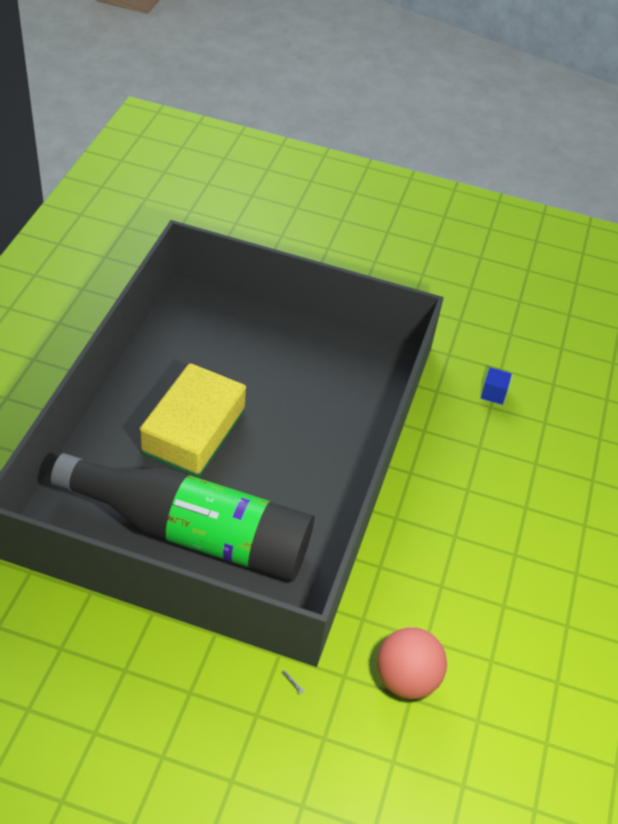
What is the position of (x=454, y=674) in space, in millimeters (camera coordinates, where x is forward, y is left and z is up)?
(888, -121, -219)

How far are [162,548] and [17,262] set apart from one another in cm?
41.3

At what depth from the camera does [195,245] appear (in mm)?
1133

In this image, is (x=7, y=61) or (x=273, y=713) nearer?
(x=273, y=713)

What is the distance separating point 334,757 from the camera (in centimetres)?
83.2

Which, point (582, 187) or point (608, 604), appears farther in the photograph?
point (582, 187)

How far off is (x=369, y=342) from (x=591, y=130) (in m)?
2.146

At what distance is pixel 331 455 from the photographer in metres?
1.027

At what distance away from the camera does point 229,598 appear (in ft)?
2.773

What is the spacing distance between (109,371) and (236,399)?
144 mm

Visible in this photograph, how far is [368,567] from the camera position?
950 millimetres

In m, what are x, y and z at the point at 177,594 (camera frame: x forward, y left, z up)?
(0.867, 0.107, -0.149)

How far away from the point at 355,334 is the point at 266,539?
12.69 inches

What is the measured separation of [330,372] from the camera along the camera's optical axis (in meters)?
1.098

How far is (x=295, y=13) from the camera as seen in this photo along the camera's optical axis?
3.302 m

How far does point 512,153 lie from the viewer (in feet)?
9.544

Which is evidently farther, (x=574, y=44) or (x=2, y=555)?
(x=574, y=44)
